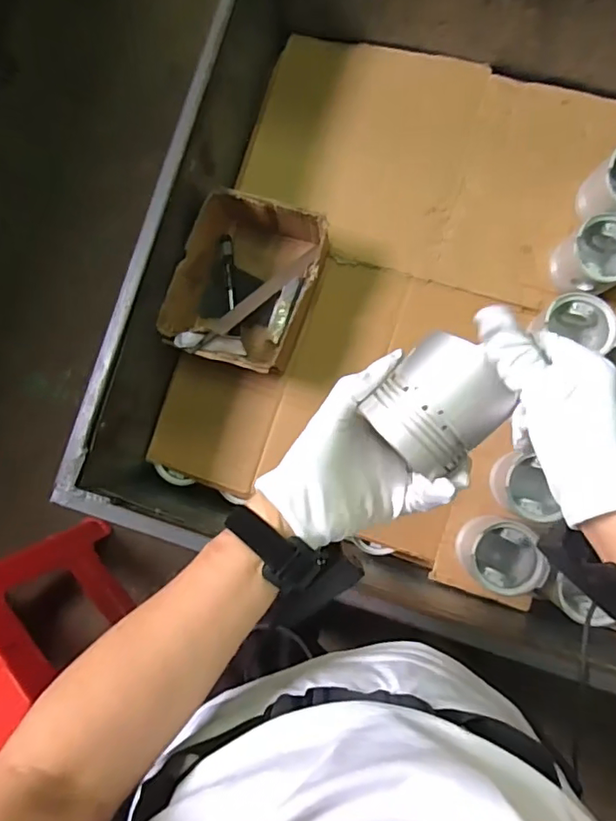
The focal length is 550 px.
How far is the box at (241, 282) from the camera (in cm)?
75.0
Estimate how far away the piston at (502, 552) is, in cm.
67.2
